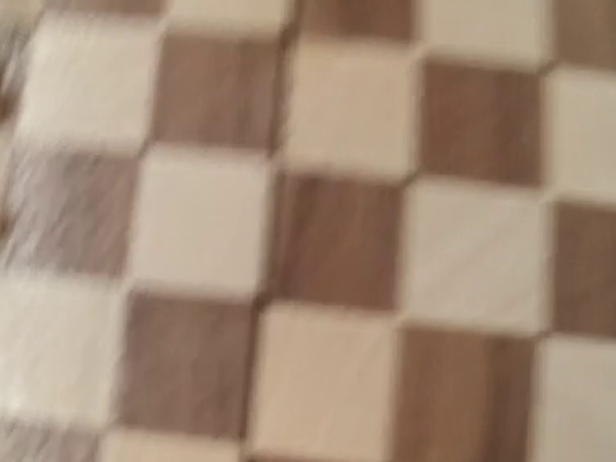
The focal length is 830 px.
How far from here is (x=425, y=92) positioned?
0.183m

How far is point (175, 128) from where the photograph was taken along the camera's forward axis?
0.589ft

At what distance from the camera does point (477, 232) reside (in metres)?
0.175

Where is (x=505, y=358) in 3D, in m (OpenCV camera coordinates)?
(0.041, 0.026, 0.169)

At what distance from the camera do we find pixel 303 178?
0.581 feet

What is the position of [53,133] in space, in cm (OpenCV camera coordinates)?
(-5.6, -2.2, 17.9)

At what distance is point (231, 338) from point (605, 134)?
94 mm

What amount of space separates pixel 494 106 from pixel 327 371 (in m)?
0.069

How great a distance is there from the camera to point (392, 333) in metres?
0.169

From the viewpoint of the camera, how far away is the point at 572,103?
0.184 meters

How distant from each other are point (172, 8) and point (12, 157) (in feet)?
0.164

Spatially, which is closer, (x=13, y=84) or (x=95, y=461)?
(x=95, y=461)

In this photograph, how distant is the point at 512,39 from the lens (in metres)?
0.188

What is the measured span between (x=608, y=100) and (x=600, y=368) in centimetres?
6.0

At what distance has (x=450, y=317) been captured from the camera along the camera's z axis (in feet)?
0.559

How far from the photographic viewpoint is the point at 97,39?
185 mm

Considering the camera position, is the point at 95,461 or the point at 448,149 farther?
the point at 448,149

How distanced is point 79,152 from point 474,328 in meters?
0.092

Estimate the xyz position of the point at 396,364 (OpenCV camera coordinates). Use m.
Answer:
(0.018, 0.027, 0.167)

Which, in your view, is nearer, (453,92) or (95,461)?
(95,461)

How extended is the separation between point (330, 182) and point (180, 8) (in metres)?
0.054
